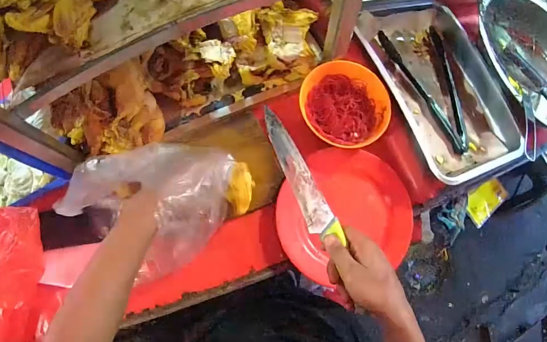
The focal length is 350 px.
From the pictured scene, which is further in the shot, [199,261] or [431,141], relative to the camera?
[431,141]

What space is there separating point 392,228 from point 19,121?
0.564 meters

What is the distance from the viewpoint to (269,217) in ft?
1.889

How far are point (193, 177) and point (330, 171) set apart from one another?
0.252 m

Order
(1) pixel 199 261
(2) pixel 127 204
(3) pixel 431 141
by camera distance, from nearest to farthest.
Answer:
(2) pixel 127 204, (1) pixel 199 261, (3) pixel 431 141

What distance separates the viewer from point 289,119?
0.630m

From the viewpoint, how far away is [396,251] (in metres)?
0.523

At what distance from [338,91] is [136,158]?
347 mm

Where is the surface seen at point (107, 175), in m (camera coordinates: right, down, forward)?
(-0.220, 0.001, 0.425)

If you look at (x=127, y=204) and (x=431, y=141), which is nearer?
(x=127, y=204)

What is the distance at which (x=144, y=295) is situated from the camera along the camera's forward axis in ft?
1.676

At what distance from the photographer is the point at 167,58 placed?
55.6 centimetres

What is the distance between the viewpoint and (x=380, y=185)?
56.1 centimetres

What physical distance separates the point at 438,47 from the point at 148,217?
638 mm

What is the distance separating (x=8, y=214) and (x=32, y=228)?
7.1 centimetres

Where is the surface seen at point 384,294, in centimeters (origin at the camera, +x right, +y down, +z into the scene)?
(13.1, 13.4, 36.2)

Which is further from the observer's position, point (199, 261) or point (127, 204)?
point (199, 261)

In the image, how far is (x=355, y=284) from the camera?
37.4cm

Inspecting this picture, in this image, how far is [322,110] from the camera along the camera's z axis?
575 mm

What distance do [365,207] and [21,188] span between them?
0.638m

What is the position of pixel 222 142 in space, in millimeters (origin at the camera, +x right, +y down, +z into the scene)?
(-86, -49, 582)

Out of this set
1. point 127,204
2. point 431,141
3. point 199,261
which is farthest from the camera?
point 431,141

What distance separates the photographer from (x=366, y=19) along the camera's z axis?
1.871 ft
